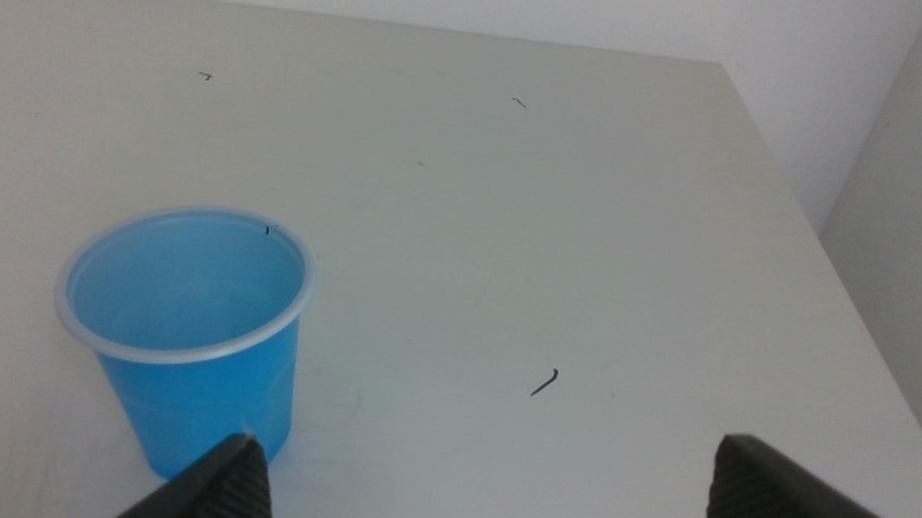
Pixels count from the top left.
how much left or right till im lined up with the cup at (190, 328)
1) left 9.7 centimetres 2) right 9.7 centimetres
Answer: 1)
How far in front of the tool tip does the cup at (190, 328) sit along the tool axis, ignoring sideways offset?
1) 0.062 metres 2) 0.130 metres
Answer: 2)
